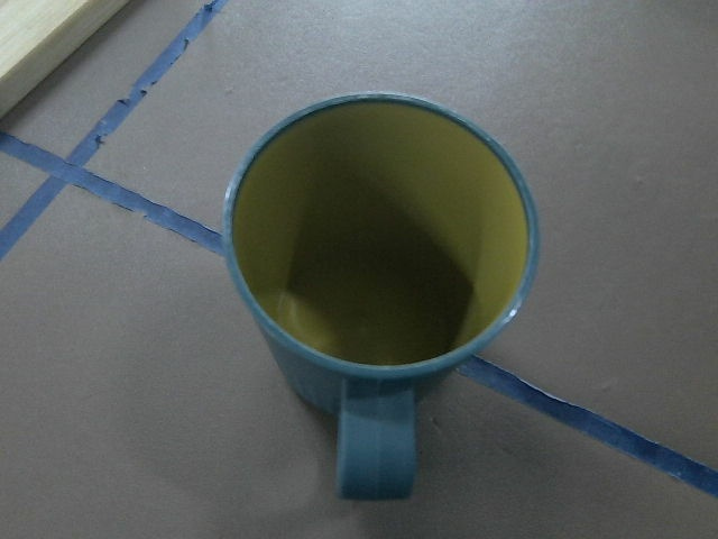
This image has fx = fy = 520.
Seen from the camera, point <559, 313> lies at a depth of 23.2 cm.
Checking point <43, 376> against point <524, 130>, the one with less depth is point <43, 376>.
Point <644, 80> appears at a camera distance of 29.5 cm.
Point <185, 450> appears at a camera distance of 19.9 cm.
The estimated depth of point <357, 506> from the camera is 19.4 cm.
